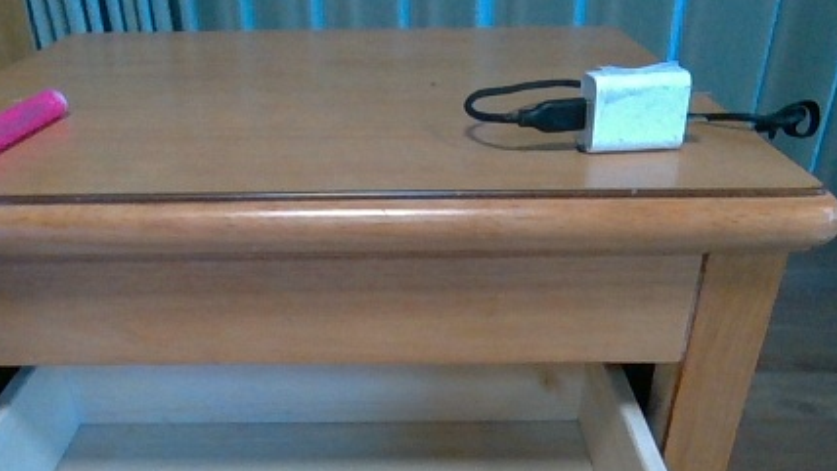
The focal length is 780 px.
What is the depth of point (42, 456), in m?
0.45
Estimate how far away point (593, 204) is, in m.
0.33
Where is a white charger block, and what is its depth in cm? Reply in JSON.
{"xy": [636, 106], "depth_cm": 35.9}
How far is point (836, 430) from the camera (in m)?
0.93
